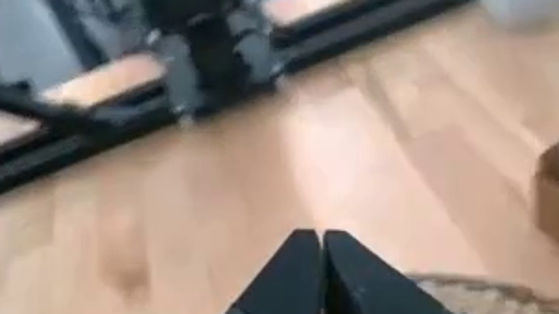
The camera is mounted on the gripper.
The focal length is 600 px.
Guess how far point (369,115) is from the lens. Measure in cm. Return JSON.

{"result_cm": 56.6}

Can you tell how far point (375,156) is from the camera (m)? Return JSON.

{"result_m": 0.523}

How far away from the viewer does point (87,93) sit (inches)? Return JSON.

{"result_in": 29.6}

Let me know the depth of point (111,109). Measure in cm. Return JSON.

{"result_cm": 65.5}

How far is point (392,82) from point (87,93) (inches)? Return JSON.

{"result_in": 15.3}

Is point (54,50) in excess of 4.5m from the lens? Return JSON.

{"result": false}

